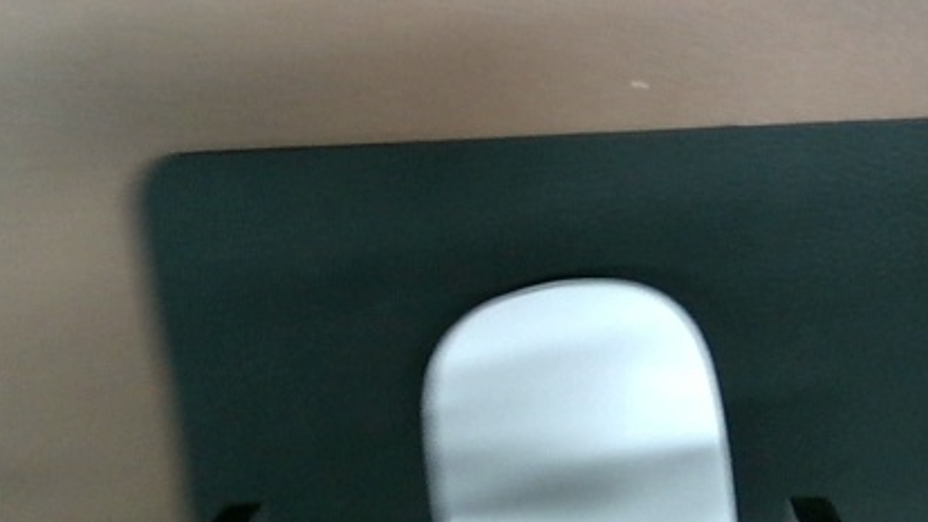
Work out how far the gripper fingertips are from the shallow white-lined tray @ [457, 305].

I don't see any shallow white-lined tray in this image.

